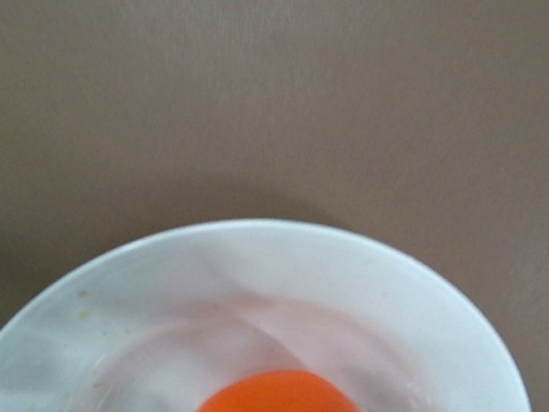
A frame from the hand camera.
<question>Does this frame include the plate? Write 1 for yes and 0 for no.</question>
<answer>1</answer>
